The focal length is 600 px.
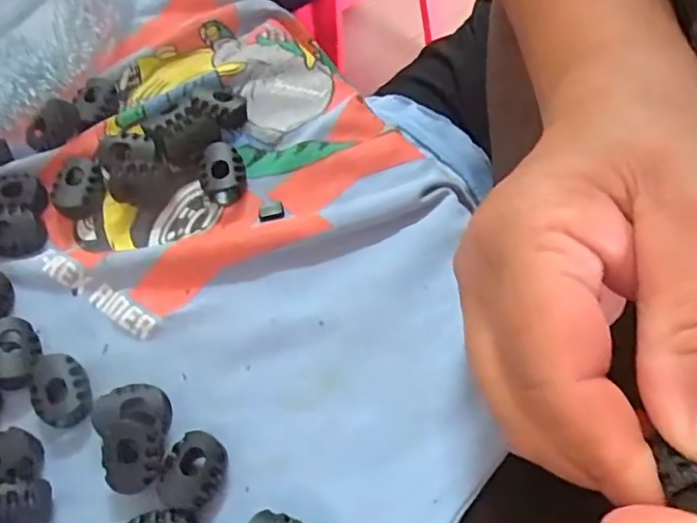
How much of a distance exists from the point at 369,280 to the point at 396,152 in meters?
0.056

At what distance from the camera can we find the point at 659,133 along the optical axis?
0.468 feet

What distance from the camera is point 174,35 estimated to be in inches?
10.06

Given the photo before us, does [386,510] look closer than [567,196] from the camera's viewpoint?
No

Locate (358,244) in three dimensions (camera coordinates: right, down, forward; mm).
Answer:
(3, -6, 210)

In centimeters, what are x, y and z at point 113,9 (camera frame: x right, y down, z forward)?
(-10.3, -11.0, 26.3)

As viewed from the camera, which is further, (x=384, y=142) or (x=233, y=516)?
(x=384, y=142)

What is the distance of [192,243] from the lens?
0.205m

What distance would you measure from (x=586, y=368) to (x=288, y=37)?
191mm

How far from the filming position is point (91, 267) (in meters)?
0.203

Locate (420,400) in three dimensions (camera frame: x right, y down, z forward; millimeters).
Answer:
(22, 42, 184)

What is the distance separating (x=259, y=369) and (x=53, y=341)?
7.1cm

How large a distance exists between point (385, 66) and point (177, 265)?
944mm

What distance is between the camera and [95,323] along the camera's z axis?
19.9 cm

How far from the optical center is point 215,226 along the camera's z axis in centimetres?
21.6

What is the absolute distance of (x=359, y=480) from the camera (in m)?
0.172

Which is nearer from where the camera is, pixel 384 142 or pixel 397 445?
pixel 397 445

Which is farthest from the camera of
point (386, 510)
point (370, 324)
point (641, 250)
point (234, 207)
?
point (234, 207)

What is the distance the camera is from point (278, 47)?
251 millimetres

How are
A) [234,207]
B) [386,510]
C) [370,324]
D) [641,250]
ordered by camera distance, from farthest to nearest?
1. [234,207]
2. [370,324]
3. [386,510]
4. [641,250]

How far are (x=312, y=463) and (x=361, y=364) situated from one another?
0.110ft

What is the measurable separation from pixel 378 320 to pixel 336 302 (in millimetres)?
15

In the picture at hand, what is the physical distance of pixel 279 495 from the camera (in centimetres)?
17.1
